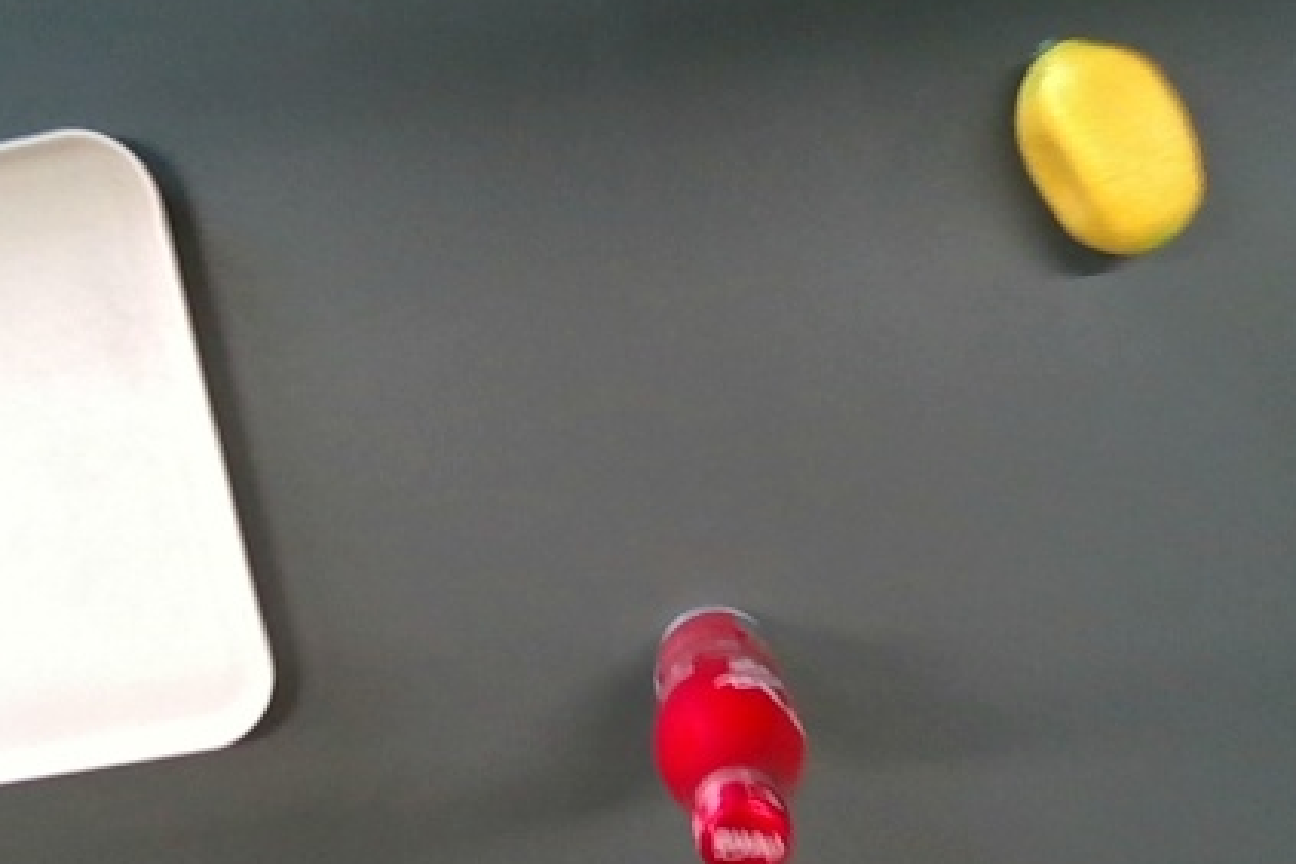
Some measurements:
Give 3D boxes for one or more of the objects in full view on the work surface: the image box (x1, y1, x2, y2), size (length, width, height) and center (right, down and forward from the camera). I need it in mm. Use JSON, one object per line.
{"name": "yellow lemon", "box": [1014, 40, 1204, 254], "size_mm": [84, 56, 37], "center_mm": [173, -108, 476]}

